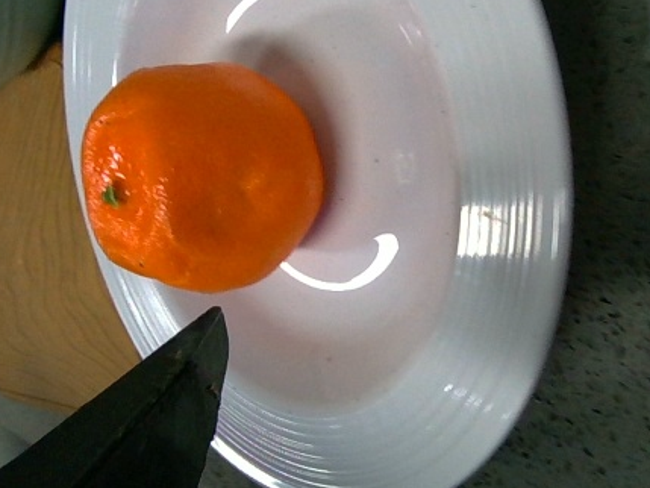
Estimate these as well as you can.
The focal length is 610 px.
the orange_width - 7.0 centimetres
